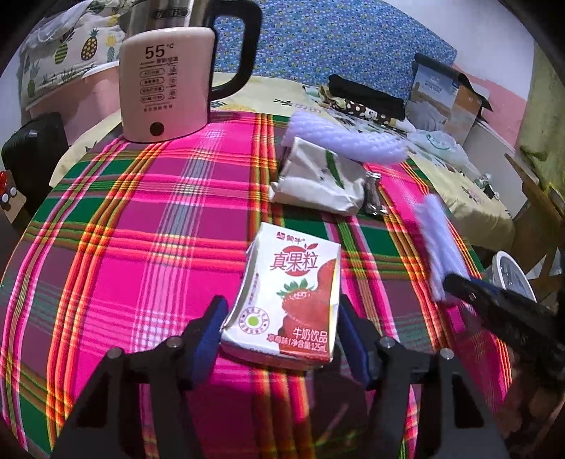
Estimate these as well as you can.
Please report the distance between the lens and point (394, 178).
It's roughly 28.6cm from the lens.
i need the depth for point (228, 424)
Maybe 7.8cm.
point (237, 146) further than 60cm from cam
no
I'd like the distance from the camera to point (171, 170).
Roughly 19.2cm.
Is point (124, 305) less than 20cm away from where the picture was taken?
yes
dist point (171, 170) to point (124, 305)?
Estimated: 14.3cm.
